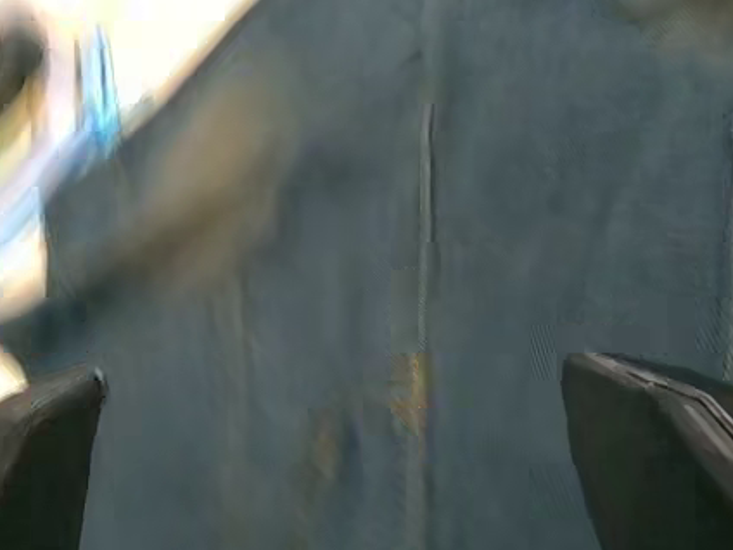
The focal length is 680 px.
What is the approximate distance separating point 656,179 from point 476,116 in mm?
68

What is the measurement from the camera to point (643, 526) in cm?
7.9

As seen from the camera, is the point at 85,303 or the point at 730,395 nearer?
the point at 730,395

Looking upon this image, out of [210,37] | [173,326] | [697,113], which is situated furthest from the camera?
[210,37]

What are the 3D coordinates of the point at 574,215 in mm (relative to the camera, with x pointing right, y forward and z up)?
(61, 208, 17)

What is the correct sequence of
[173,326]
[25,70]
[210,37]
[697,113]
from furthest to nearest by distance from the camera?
[25,70] → [210,37] → [173,326] → [697,113]

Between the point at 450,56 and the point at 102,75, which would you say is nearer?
the point at 450,56

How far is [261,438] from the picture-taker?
10.09 inches

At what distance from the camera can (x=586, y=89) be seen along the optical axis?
22.2 cm

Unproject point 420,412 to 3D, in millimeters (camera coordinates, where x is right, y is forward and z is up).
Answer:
(16, 208, -41)

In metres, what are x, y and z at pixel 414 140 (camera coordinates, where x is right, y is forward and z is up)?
(0.017, 0.263, 0.050)

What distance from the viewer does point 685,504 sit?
0.231 feet

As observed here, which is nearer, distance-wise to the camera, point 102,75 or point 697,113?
point 697,113

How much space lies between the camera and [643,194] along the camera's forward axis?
7.79 inches

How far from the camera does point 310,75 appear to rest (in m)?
0.359

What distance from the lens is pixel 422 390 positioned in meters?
0.211

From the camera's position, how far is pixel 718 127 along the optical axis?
195mm

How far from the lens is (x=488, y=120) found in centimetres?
23.8

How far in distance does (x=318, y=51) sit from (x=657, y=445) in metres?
0.326

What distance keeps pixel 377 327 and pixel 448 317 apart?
0.029 metres

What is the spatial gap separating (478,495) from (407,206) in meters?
0.110

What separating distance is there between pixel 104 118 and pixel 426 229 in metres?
0.353

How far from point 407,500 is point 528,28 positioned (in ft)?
0.526
